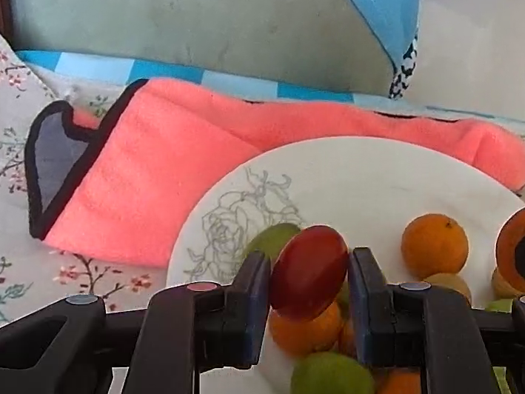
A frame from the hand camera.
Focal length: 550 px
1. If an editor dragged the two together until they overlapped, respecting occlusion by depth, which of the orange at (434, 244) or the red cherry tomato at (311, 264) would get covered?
the orange
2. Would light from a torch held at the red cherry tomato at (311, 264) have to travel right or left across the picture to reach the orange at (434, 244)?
right
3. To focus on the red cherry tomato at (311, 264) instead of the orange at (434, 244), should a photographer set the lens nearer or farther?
nearer
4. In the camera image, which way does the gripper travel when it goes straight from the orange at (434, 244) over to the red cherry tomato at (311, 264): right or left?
left
